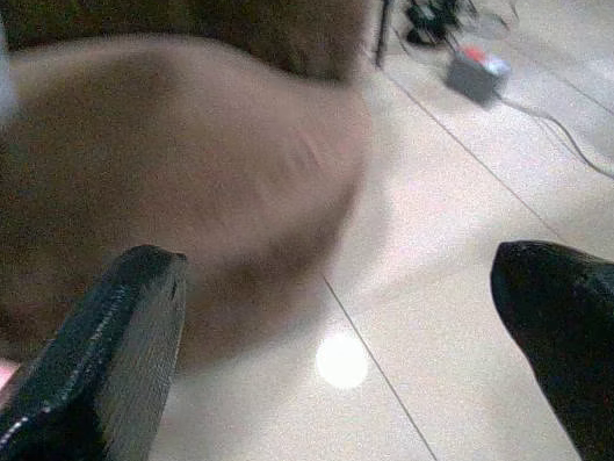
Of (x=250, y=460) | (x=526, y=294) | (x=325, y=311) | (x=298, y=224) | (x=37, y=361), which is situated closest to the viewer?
(x=37, y=361)

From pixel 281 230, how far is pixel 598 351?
0.507m

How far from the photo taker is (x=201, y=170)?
22.93 inches

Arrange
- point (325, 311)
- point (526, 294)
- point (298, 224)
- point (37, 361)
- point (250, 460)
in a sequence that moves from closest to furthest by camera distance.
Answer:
point (37, 361) < point (526, 294) < point (298, 224) < point (250, 460) < point (325, 311)

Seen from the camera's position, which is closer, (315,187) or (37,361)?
(37,361)

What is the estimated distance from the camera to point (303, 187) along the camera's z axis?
1.972ft

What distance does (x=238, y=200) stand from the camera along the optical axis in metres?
0.564

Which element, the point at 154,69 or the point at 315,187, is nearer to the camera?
the point at 315,187

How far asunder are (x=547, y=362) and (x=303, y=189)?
20.48 inches

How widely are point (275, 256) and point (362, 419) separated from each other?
0.373 metres

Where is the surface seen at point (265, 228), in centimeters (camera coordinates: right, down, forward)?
(-4.9, -0.3, 56.1)

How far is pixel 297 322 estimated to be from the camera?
2.937 ft

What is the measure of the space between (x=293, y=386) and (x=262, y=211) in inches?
15.41

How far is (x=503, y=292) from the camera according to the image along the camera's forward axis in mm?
101

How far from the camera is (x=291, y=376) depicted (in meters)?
0.832

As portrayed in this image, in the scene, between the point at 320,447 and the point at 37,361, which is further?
the point at 320,447

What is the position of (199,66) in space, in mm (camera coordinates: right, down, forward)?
(-178, -270, 771)

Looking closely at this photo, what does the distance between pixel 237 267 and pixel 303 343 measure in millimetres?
368

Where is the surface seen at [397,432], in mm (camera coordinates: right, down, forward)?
(149, 331, 774)

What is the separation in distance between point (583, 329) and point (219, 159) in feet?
1.825

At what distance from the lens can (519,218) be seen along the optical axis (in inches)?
42.33

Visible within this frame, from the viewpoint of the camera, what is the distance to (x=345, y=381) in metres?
0.828

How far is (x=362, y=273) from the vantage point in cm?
97.2
